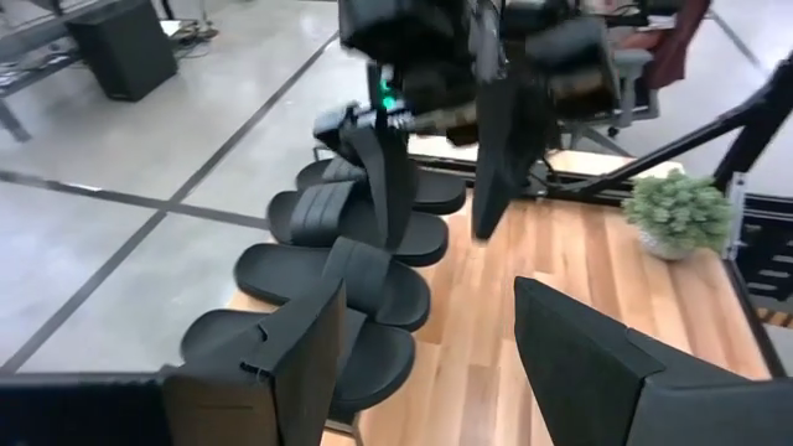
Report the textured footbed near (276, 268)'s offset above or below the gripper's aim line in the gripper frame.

Down by 6.1 inches

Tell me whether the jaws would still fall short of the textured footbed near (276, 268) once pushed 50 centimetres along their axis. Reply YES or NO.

NO

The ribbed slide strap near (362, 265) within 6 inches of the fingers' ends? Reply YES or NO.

NO

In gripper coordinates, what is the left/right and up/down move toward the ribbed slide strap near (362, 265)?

Left by 2.0 inches; down by 5.4 inches

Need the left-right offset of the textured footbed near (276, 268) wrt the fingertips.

Left by 6.2 inches

